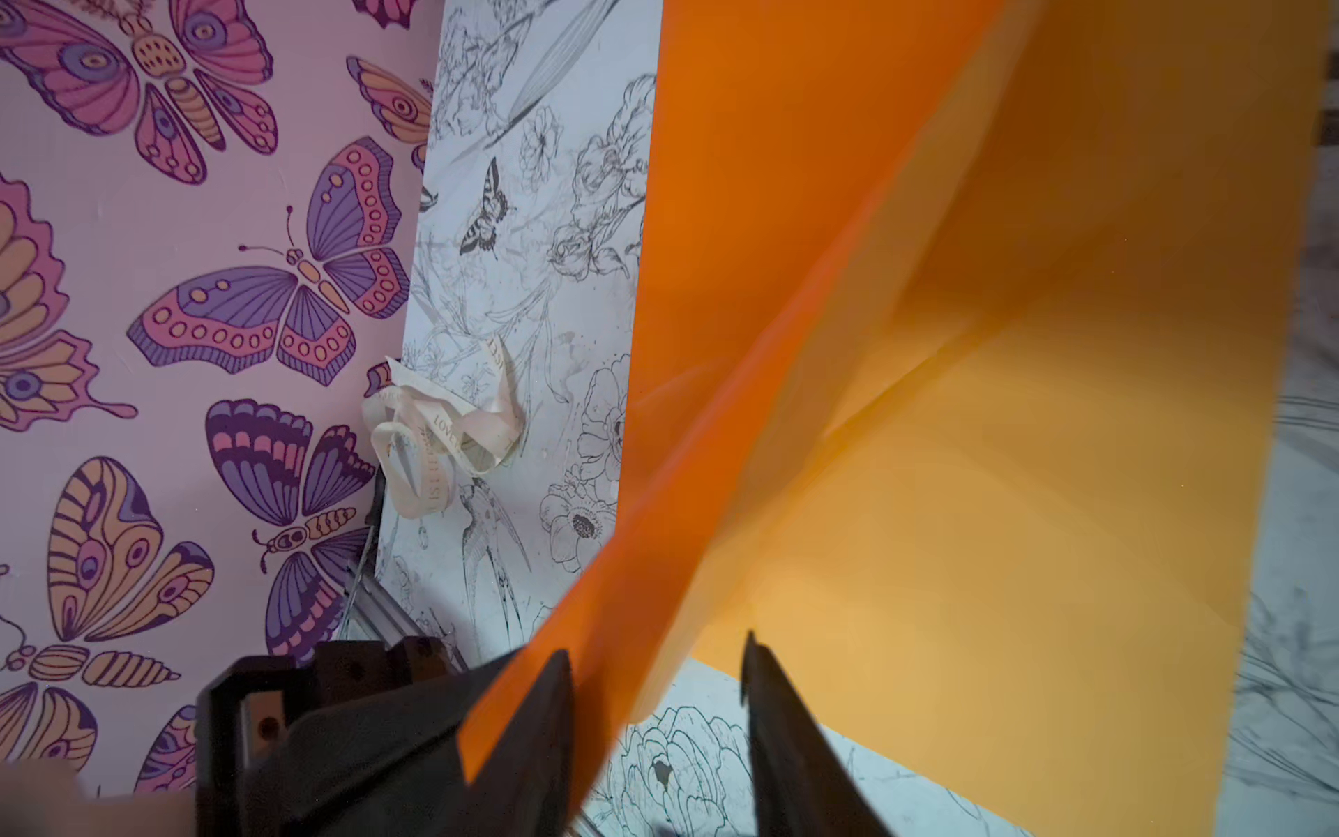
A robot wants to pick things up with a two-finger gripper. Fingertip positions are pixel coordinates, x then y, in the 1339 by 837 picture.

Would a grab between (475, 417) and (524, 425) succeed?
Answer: Yes

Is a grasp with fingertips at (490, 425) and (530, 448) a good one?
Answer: No

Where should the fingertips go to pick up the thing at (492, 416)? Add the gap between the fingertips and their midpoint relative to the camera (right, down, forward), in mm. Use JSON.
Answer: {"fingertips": [[486, 398], [520, 451]], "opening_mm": 64, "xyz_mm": [-131, 13, 397]}

